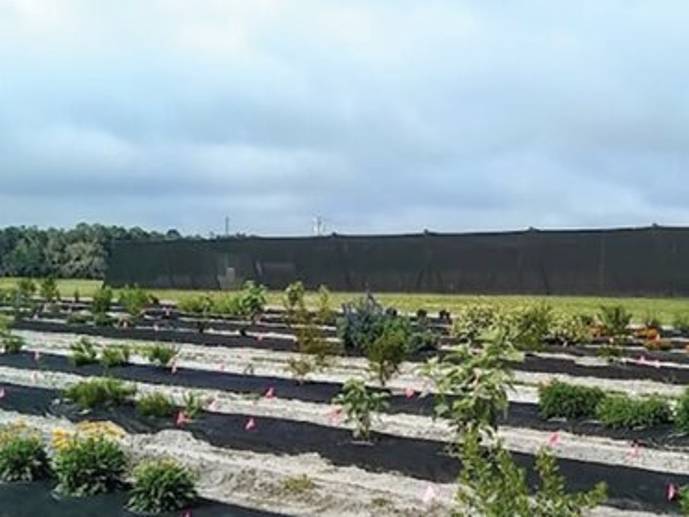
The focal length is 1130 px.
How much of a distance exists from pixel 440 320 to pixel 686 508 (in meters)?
21.4

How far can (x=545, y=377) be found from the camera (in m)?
19.1

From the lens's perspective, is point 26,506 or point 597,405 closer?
point 26,506

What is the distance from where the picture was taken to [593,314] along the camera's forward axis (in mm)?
27385

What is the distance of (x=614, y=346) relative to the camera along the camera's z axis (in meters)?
20.6

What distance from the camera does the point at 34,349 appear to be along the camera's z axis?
25674mm

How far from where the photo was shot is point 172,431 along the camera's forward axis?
14130 millimetres

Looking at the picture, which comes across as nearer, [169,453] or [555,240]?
[169,453]

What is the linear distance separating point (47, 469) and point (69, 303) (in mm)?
28967

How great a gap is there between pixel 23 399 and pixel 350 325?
663 cm

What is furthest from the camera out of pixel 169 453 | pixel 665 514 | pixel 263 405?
pixel 263 405

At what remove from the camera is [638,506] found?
9.81 m

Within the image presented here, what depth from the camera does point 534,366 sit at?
66.1 ft

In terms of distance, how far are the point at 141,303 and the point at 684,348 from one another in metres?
16.0

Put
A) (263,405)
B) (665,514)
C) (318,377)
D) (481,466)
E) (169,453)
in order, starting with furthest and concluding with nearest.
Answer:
(318,377) > (263,405) > (169,453) > (665,514) > (481,466)

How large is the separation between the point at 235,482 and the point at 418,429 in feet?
10.8

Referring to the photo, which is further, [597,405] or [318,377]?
[318,377]

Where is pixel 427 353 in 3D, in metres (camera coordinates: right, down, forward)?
(1.61, 1.84, 21.85)

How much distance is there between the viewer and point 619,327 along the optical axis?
866 inches

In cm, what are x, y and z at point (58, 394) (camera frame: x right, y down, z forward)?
(-427, 207, 1755)

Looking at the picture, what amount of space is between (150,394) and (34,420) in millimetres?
1576

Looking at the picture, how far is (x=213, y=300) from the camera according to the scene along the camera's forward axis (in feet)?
115

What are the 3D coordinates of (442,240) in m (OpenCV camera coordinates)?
(3.60, -0.63, 41.65)
